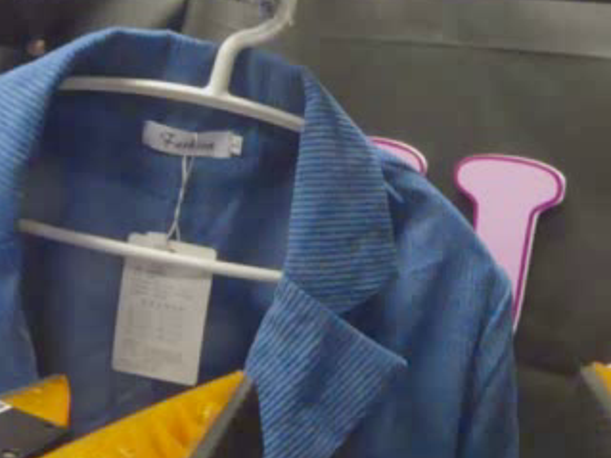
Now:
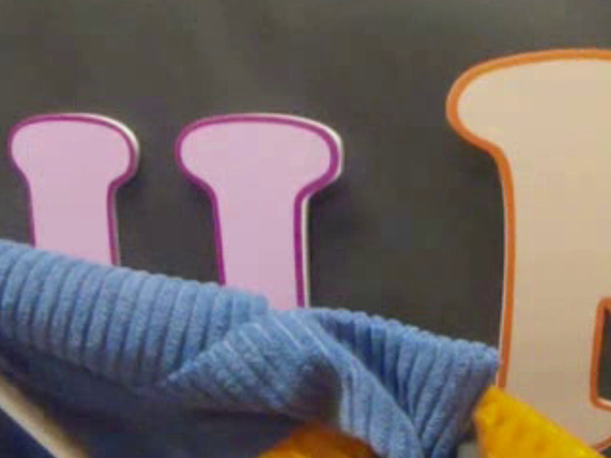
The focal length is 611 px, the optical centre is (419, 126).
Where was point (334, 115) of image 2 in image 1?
[562, 164]
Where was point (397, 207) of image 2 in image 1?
[592, 224]
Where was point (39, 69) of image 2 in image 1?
[353, 102]
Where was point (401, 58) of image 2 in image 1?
[606, 132]
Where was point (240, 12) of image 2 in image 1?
[508, 89]
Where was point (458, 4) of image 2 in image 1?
out of view
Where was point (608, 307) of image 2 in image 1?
out of view
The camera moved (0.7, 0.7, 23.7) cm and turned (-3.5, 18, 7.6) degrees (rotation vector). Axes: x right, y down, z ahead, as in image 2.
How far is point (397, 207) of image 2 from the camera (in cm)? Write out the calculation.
In image 1: (592, 224)
Lens distortion: too large to triangulate
Depth by eye ≈ 37.1 cm
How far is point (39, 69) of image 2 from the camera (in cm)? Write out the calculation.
In image 1: (353, 102)
Lens distortion: too large to triangulate
Depth by eye ≈ 42.8 cm
